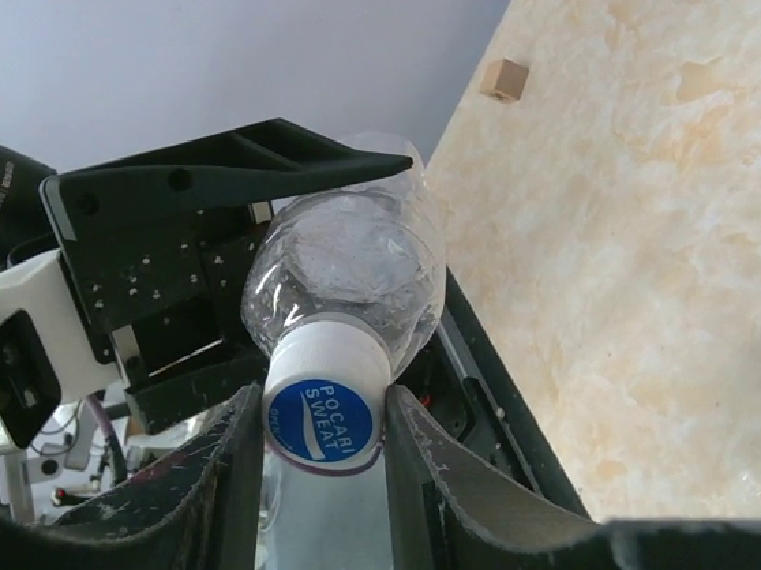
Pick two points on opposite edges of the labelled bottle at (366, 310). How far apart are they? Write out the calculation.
Real size ≈ 5.7 cm
Edges: (255, 259), (429, 339)
Apparent size = √((429 − 255)² + (339 − 259)²) = 192 px
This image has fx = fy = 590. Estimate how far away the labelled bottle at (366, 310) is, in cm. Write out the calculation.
Depth = focal length × real size ÷ apparent size = 590 × 5.7 ÷ 192 = 17.5 cm
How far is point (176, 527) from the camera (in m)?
0.069
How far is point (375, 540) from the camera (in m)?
0.604
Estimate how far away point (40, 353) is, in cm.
22.1
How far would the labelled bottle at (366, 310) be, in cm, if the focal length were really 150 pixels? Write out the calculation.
Depth = focal length × real size ÷ apparent size = 150 × 5.7 ÷ 192 = 4.5 cm
